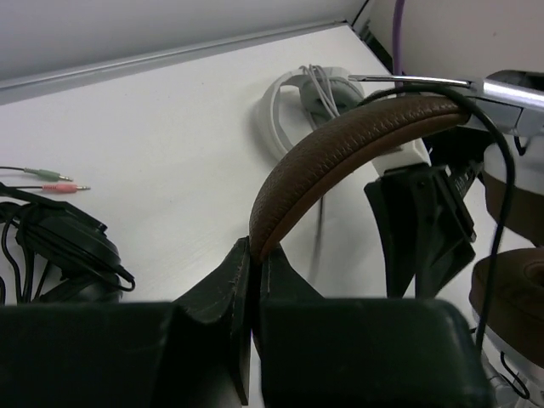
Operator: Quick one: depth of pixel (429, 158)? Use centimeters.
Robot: 36.0 cm
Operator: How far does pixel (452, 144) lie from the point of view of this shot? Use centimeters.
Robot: 33.7 cm
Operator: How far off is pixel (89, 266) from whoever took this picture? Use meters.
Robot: 0.295 m
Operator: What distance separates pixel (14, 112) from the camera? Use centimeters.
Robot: 39.5 cm
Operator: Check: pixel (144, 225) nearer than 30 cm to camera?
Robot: Nope
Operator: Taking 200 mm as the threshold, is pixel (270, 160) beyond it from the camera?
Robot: Yep
